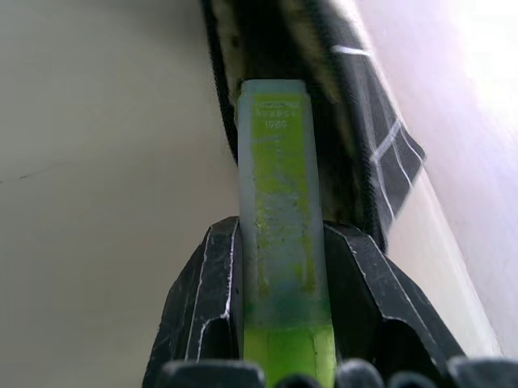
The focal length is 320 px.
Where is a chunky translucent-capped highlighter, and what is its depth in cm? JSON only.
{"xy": [279, 219], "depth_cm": 8.8}
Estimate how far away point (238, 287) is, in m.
0.072
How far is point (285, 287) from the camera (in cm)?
8.3
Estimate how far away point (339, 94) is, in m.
0.099
